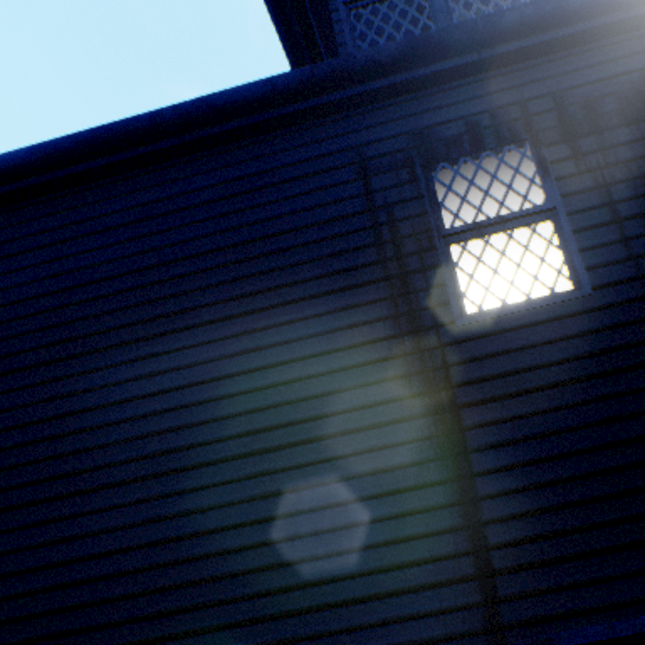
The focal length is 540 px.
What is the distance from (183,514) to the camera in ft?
13.3

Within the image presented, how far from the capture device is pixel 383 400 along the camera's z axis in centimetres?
395

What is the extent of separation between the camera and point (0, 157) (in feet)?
17.7

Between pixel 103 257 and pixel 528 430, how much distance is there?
13.0ft

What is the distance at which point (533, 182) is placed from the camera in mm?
6194

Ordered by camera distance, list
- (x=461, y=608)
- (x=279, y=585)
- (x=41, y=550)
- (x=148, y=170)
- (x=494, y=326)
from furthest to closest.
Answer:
(x=148, y=170), (x=41, y=550), (x=494, y=326), (x=279, y=585), (x=461, y=608)

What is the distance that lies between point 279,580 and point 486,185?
4.72 metres

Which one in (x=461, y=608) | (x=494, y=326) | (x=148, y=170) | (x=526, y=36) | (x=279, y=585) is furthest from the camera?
(x=148, y=170)

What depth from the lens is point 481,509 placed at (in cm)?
343

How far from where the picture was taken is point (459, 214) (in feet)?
21.6

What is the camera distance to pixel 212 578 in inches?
149

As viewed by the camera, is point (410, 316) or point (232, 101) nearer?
point (410, 316)

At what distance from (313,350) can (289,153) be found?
1908 millimetres

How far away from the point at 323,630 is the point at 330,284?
2589mm

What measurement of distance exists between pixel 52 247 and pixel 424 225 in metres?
3.39

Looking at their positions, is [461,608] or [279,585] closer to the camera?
[461,608]

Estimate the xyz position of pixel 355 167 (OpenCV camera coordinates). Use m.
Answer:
(0.31, -1.32, 4.87)

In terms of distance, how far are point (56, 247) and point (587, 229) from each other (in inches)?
182

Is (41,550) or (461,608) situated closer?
(461,608)

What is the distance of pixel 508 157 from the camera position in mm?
5788

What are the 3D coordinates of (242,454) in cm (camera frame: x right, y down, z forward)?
(-59, 101, 410)

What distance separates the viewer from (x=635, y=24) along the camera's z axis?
15.0 ft

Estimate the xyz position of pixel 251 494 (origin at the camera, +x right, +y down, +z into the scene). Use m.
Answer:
(-0.52, 1.28, 3.95)
